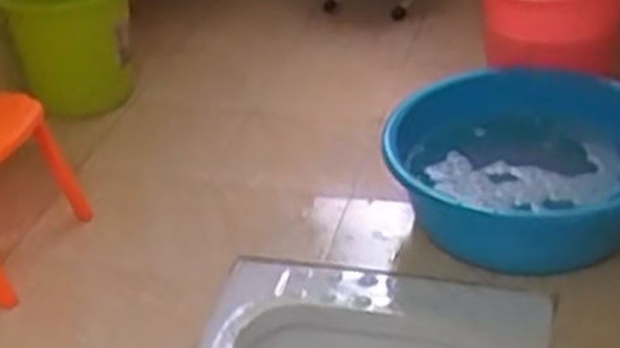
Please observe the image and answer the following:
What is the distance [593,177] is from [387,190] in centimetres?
38.7

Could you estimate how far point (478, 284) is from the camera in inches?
68.24

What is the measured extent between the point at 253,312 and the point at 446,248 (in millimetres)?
366

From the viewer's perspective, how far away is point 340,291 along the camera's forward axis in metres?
1.74

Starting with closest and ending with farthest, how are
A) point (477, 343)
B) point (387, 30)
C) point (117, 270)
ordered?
point (477, 343) → point (117, 270) → point (387, 30)

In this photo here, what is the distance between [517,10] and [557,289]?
580 mm

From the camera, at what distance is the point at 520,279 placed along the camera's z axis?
1699 mm

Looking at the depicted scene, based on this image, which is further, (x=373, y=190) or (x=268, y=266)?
(x=373, y=190)

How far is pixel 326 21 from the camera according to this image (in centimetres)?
266.2

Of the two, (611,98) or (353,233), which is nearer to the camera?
(611,98)

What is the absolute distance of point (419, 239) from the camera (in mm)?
1764

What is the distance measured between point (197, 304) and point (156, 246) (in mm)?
176

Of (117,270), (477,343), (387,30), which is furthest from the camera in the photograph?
(387,30)

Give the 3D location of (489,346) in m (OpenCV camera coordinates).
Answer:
(0.293, 0.283, 1.660)

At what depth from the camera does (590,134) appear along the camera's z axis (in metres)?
1.79

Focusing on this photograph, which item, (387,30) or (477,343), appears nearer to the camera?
(477,343)

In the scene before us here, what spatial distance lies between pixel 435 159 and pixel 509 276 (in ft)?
1.20

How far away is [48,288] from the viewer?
6.117ft

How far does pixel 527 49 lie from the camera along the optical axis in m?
2.04

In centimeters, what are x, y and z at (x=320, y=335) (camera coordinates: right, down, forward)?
(1.8, 28.6, 176.6)

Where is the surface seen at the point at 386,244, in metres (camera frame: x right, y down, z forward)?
(0.137, 0.128, 1.828)

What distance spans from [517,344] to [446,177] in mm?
355

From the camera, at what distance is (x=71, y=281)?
6.070 ft
